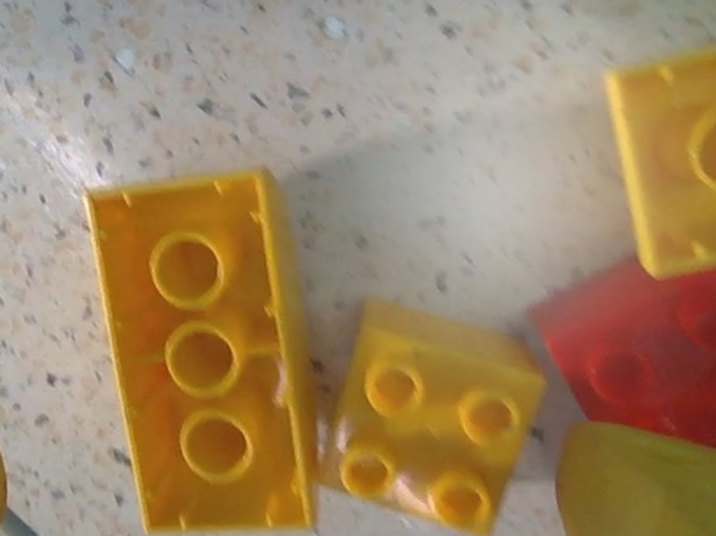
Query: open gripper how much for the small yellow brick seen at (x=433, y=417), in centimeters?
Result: 3.1
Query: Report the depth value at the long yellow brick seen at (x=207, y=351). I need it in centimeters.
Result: 12.2
